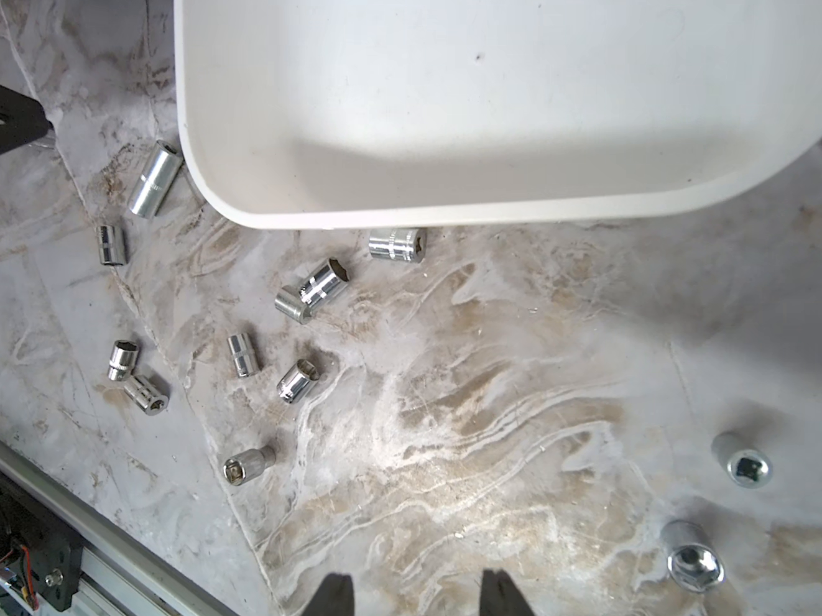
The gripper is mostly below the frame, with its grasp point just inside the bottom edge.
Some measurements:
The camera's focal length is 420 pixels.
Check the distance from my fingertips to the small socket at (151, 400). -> ~0.271 m
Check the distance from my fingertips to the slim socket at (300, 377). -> ~0.163 m
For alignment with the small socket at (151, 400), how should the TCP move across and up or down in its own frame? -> left: 0.188 m; down: 0.068 m
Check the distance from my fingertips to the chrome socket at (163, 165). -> ~0.290 m
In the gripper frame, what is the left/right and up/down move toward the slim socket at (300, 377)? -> left: 0.069 m; down: 0.029 m
